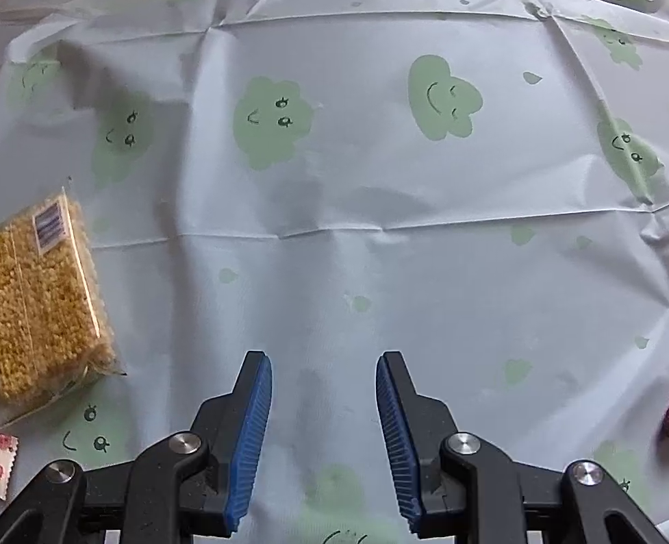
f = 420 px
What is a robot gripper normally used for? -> Grasping and holding objects
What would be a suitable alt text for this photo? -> A black and blue gripper over a creased cloth with smiling green shapes, beside a clear packet of golden grains.
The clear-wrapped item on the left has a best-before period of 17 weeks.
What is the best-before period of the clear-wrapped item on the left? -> 17 weeks
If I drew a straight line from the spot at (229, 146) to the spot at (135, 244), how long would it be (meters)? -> approx 0.069 m
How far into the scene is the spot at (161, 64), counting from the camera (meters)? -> 0.232 m from the camera.
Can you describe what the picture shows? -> Two dark gripper fingers with blue ridged pads reach over a wrinkled pale sheet printed with green smiley shapes, with a clear-wrapped block of golden grains at the left.
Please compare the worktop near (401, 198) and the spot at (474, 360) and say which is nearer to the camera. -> Closer: the spot at (474, 360)
